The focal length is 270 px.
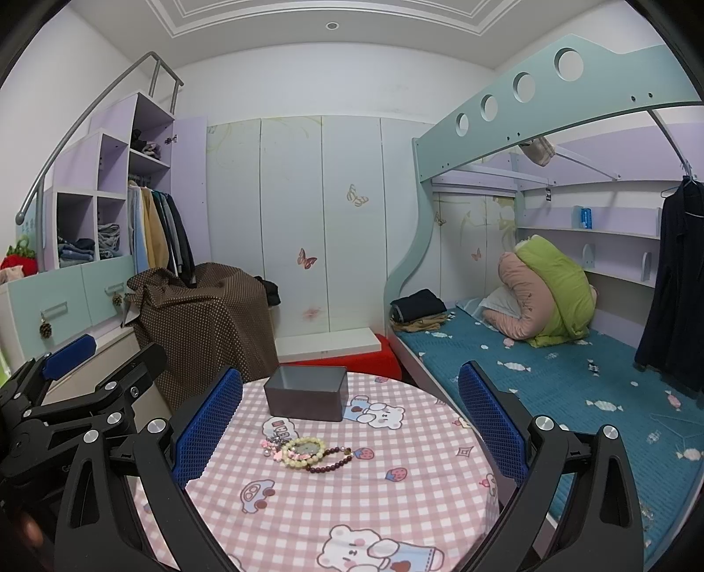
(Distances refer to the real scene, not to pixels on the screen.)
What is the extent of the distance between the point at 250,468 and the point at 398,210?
5.595 feet

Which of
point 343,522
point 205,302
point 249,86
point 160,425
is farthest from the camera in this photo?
point 249,86

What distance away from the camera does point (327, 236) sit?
1.718 metres

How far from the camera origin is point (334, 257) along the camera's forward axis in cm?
175.0

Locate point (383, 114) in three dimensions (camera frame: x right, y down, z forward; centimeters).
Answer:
(26.0, -125.7, 161.3)

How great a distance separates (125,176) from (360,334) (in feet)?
5.435

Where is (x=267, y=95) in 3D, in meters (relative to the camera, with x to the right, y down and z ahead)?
(-0.544, -1.369, 1.469)

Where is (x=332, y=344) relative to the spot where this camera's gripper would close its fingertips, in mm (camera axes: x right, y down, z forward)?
(-83, 272, 1480)

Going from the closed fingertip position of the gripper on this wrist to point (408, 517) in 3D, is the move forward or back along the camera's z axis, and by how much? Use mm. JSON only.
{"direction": "forward", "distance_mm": 115}

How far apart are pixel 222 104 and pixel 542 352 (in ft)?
8.199

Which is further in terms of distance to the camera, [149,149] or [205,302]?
[149,149]

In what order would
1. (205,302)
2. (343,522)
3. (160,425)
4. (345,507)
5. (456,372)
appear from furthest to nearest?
(456,372) > (205,302) > (345,507) > (343,522) > (160,425)

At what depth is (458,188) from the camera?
1.735 m

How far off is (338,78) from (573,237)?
196.5cm

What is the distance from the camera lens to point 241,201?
1.587 meters

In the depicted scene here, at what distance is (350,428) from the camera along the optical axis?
438mm

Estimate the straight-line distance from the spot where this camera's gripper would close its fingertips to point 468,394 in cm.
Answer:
5.8

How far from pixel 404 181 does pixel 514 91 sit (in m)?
1.092

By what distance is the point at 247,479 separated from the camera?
0.316 metres

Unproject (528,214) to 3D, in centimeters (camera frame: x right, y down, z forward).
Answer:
(144.9, -62.5, 175.2)

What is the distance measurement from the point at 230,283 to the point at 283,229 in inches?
25.73

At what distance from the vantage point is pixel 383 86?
1567mm

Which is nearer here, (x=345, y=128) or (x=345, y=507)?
(x=345, y=507)

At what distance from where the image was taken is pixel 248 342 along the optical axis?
1084 millimetres

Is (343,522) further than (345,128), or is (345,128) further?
(345,128)

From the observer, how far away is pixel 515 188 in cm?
177.1

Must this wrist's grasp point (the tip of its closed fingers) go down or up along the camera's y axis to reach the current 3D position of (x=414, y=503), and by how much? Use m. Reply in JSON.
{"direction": "down", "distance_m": 0.233}
